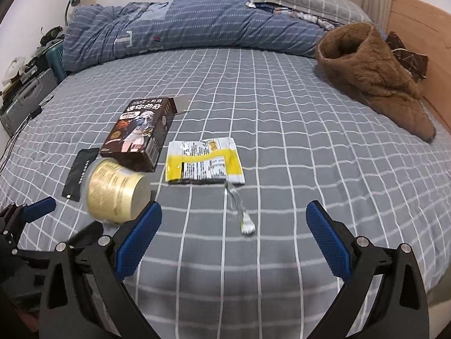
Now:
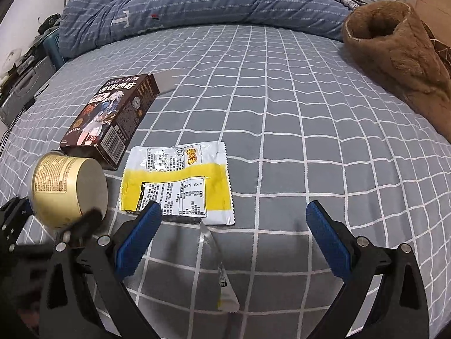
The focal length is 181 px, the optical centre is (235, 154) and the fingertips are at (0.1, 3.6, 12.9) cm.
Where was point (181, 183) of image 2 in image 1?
[209, 161]
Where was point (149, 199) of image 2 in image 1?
[188, 172]
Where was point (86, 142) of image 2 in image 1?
[132, 149]
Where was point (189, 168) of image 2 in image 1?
[212, 152]
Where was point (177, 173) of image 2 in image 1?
[205, 156]
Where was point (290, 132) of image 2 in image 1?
[274, 131]
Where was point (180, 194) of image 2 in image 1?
[210, 166]
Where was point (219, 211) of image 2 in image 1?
[235, 174]
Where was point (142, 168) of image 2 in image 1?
[180, 154]
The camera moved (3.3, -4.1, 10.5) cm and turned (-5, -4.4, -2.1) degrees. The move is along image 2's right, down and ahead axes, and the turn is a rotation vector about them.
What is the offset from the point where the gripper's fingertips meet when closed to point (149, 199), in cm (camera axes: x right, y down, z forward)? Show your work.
Match in image 1: (188, 172)
Lens distortion: too large to triangulate
Depth by eye ~ 14.9 cm
Right of the camera ~ -7.9 cm
Down from the camera ~ 4.2 cm
Offset = (right, down, depth) - fingertips = (-7.9, 4.2, 14.9) - (0.1, 3.6, 12.9) = (-8.0, 0.6, 2.0) cm
Between the fingers? no
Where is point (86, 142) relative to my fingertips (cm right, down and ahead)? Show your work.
Match in image 1: (132, 149)
Lens distortion: too large to triangulate
Depth by eye ~ 14.7 cm
Right of the camera ~ -16.2 cm
Down from the camera ~ -1.2 cm
Offset = (right, down, depth) - fingertips = (-16.2, -1.2, 14.7) - (0.1, 3.6, 12.9) = (-16.3, -4.8, 1.8) cm
Between the fingers? no
